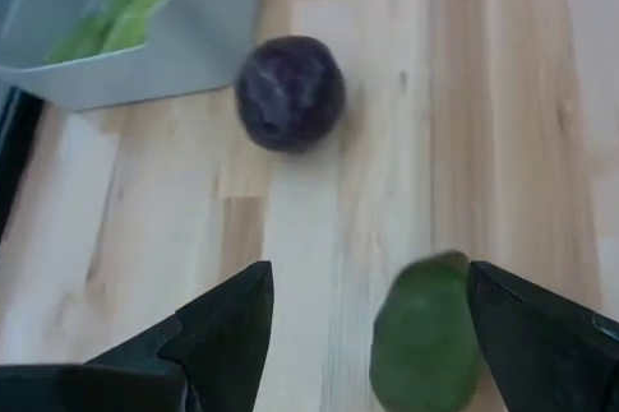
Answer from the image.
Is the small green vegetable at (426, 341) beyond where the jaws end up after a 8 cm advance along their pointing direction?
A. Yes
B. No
B. No
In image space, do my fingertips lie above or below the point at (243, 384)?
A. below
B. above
B. above
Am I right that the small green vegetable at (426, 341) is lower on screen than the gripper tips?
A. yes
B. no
A. yes
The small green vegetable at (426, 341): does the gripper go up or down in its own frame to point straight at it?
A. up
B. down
B. down
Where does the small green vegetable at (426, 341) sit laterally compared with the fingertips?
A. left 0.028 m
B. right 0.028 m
B. right 0.028 m
